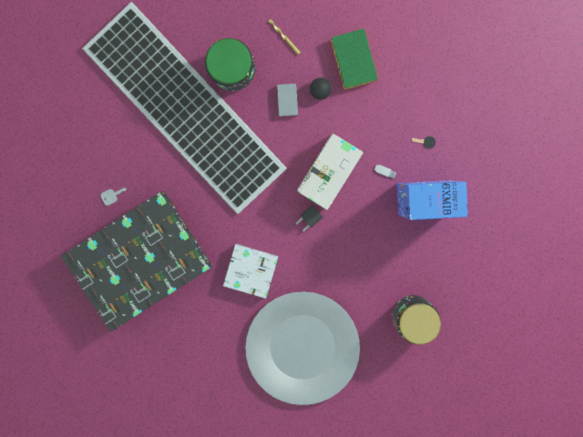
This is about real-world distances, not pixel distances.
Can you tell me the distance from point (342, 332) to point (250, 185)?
338 mm

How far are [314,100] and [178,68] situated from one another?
26.8 centimetres

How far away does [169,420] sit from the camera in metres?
1.83

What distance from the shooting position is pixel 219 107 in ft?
5.85

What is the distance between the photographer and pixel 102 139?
5.919 ft

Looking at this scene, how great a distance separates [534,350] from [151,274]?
0.76 meters

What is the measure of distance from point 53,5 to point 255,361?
78.9 centimetres

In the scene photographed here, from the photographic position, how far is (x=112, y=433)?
1.84 m

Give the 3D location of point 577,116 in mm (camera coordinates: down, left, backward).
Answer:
(-196, -553, -1801)

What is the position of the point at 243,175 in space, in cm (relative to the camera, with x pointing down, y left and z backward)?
(-8.3, 9.2, -179.4)

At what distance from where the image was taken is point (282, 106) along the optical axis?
5.845ft

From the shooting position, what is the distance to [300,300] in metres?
1.81

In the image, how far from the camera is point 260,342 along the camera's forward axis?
1815 mm

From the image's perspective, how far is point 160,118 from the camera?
1.78 metres
